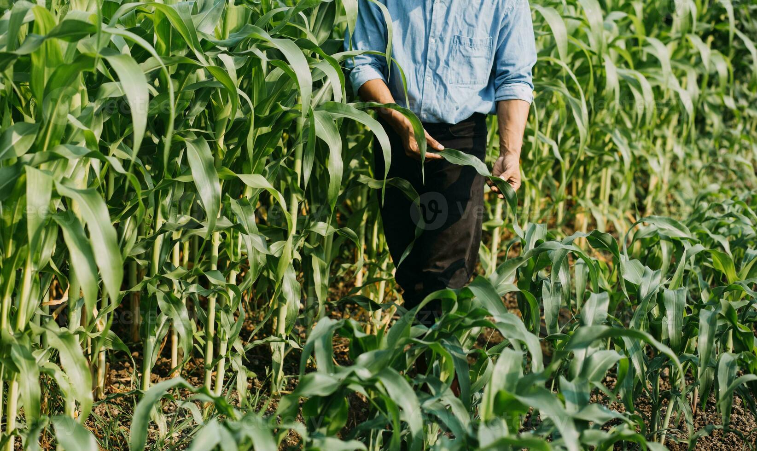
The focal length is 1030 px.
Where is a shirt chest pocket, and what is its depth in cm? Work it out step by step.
Position in the image: (470, 60)
Endpoints: (467, 84), (473, 38)
Apparent span = √((473 − 467)² + (84 − 38)²) = 46 px
Physical span ≈ 13.0 cm
Distance = focal length × physical span / apparent span = 1030 × 13.0 / 46 = 291.1 cm
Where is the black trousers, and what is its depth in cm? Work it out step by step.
Position in the image: (437, 213)
Endpoints: (423, 322), (444, 124)
Apparent span = √((444 − 423)² + (322 − 124)²) = 199 px
Physical span ≈ 56.0 cm
Distance = focal length × physical span / apparent span = 1030 × 56.0 / 199 = 289.8 cm
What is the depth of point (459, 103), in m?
2.825
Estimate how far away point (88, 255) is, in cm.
216.7
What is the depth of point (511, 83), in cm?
284.6
